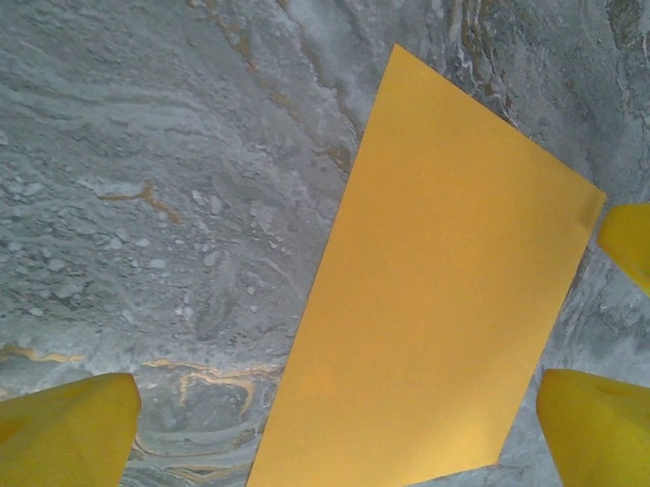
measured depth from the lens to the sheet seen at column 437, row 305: 188 mm
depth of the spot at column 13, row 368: 103 mm
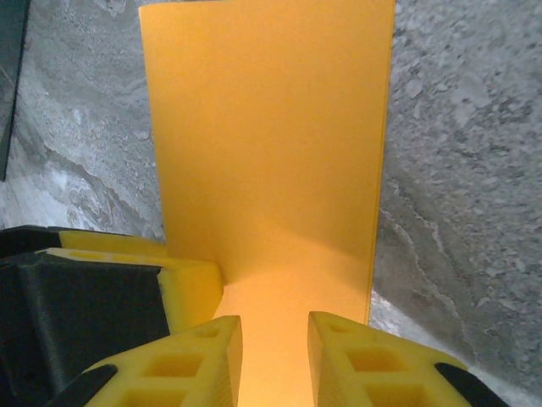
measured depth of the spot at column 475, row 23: 69 mm
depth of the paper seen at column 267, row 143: 111 mm
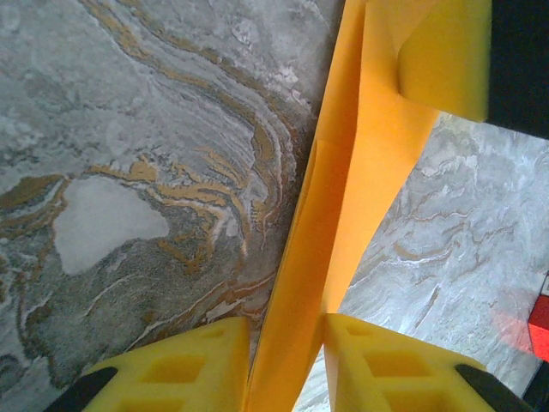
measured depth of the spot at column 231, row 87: 80 mm
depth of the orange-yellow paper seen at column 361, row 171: 109 mm
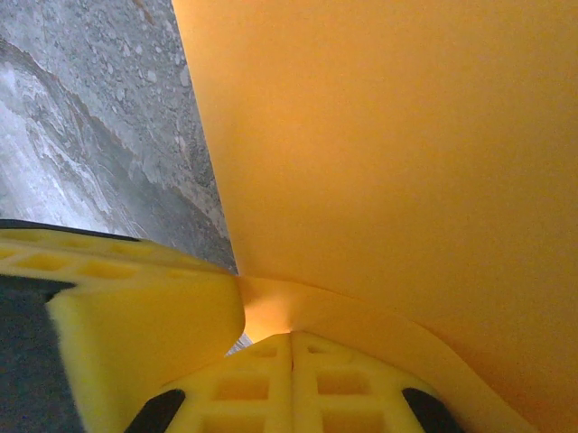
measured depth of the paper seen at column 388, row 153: 54 mm
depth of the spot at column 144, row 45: 90 mm
